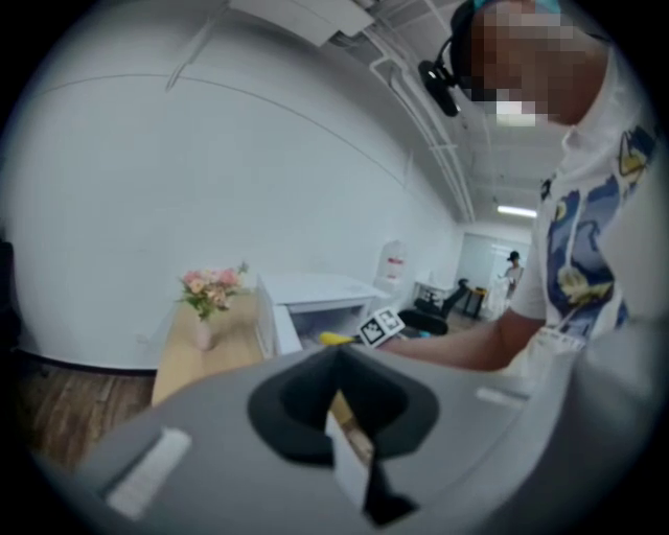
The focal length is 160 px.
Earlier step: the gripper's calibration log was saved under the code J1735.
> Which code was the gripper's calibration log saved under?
J1735
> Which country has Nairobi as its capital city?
Kenya
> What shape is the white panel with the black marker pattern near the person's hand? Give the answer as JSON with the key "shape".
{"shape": "square"}
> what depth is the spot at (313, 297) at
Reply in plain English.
0.43 m or so.
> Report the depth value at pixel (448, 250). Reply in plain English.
Somewhere near 4.12 m.
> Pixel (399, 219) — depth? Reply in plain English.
I'd estimate 2.10 m.
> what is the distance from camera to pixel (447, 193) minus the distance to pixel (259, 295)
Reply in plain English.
2.80 m farther.
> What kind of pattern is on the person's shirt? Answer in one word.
Floral
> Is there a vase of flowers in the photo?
Yes, there is a vase of flowers on the wooden surface.
